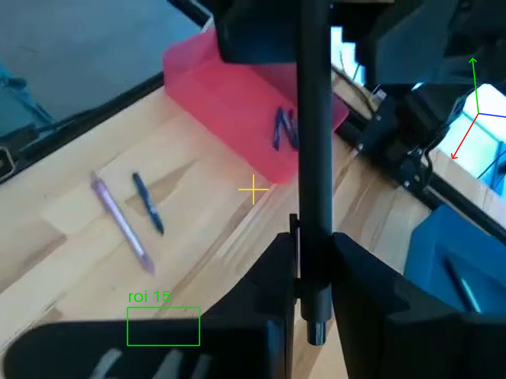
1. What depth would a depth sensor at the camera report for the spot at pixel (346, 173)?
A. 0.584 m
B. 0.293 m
A. 0.584 m
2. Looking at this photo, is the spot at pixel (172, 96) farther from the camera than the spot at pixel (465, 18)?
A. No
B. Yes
B. Yes
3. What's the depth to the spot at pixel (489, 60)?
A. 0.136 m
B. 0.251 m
A. 0.136 m
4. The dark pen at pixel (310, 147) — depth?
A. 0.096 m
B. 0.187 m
A. 0.096 m
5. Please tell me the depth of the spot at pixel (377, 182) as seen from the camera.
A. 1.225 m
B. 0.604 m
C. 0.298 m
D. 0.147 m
B. 0.604 m
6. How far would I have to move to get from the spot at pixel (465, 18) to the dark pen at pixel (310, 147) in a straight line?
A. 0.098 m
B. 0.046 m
A. 0.098 m
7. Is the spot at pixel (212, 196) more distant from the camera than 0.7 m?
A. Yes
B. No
B. No
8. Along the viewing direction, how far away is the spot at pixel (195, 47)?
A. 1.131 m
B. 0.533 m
B. 0.533 m
